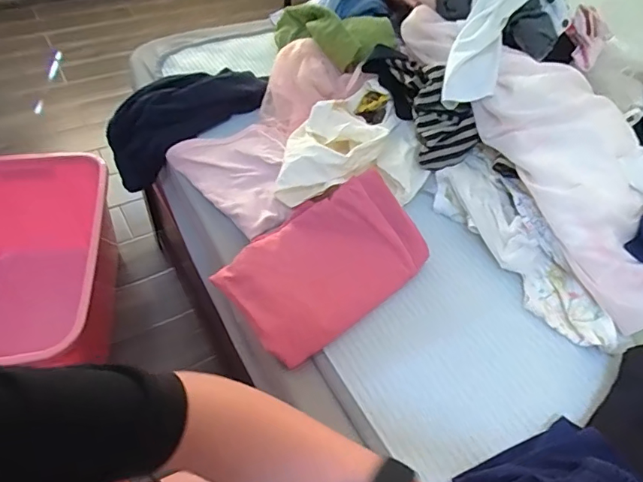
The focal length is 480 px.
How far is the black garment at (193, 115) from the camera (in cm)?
82.6
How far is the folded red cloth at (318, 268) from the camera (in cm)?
59.9
